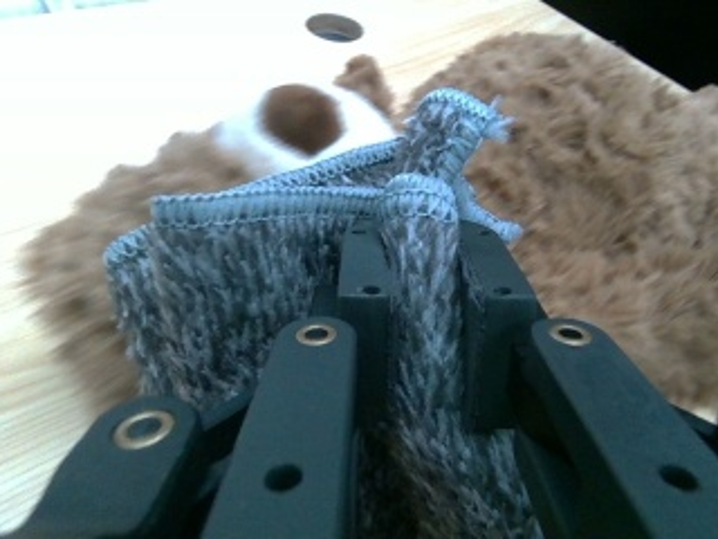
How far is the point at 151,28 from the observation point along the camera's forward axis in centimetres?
36.9

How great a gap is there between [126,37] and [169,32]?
30 mm

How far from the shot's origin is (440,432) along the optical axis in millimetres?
87

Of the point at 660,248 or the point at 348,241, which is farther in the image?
the point at 660,248

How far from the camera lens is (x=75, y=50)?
0.338 metres

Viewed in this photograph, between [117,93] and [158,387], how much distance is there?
0.255 m

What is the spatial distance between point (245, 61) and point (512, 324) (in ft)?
1.106

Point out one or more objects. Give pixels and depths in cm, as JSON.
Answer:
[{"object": "grey knitted garment", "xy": [247, 293], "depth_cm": 11.8}]

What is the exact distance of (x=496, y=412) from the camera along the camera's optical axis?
85 mm

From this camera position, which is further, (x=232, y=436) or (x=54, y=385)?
(x=54, y=385)

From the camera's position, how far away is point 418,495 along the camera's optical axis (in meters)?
0.090

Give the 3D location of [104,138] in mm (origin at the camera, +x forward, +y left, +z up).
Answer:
(287, 146, 76)

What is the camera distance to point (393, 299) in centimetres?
9.2

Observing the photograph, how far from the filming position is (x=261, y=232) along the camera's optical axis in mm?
115

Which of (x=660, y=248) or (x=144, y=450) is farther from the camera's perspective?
(x=660, y=248)

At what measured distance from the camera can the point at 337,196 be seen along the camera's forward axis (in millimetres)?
120

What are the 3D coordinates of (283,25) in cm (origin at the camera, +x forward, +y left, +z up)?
(39.9, 6.1, 19.8)

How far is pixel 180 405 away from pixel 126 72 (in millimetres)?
330
